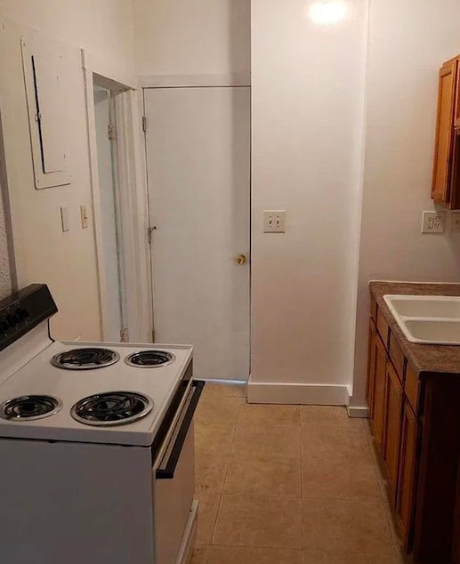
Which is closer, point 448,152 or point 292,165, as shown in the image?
point 448,152

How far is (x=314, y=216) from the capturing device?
323cm

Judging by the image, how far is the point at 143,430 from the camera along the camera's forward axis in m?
1.42

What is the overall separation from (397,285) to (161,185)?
63.5 inches

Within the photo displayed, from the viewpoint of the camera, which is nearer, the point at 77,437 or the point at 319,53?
the point at 77,437

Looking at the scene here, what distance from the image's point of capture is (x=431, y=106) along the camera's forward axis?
2.89 meters

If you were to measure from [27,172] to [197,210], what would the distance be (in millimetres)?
1640

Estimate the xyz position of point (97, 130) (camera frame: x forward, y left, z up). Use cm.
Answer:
(343, 83, 95)

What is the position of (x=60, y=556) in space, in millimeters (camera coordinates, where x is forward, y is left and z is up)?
(1537, 471, -765)

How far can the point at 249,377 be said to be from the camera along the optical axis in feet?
11.6

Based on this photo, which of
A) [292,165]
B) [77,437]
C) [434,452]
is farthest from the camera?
[292,165]

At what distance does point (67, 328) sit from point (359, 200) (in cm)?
172

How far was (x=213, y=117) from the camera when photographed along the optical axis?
345 centimetres

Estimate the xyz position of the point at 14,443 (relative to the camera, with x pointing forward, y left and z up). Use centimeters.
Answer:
(145, 57, -42)

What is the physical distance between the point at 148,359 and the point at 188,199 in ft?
6.03

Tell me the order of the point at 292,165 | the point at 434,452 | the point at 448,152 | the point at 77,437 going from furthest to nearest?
the point at 292,165
the point at 448,152
the point at 434,452
the point at 77,437

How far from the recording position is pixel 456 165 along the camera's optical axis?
2626 mm

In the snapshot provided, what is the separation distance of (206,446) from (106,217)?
154cm

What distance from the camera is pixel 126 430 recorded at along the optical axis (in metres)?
1.42

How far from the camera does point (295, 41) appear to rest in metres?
3.02

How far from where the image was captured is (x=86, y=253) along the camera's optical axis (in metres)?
2.65

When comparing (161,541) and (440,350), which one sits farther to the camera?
(440,350)

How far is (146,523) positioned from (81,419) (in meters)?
0.33
